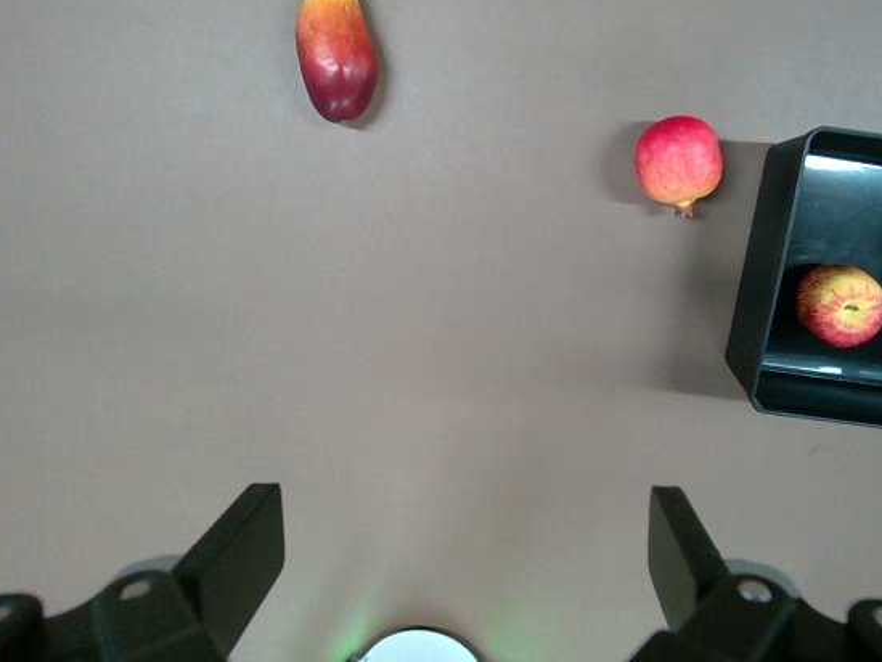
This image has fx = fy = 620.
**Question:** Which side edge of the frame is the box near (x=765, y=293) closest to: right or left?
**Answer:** right

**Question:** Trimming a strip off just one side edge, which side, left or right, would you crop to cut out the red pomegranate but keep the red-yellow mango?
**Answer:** right

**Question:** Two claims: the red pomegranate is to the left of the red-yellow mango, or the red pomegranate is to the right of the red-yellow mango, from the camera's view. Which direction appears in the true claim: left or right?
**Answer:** right

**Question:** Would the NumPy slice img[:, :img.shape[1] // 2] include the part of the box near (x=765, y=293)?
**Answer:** no

